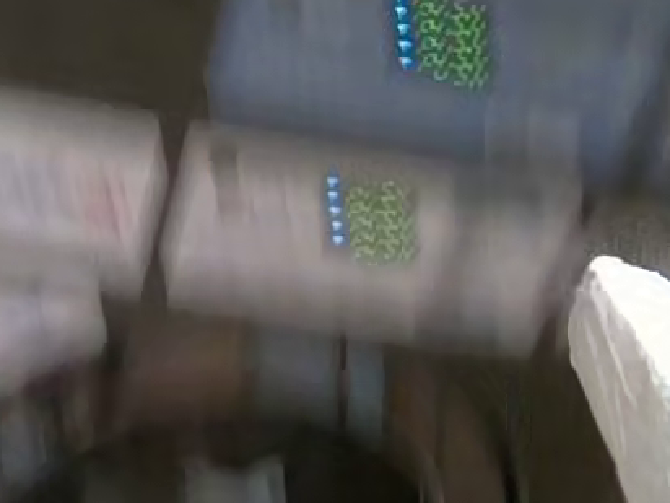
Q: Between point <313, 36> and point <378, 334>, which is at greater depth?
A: Point <378, 334>
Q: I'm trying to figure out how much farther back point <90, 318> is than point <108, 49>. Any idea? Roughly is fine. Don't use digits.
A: Eleven centimetres
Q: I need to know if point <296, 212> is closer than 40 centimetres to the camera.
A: No
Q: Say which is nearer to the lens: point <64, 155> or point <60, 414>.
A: Point <64, 155>
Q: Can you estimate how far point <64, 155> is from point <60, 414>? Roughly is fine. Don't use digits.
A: Twenty-three centimetres
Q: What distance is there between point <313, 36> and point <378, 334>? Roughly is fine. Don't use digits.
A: Twenty-five centimetres
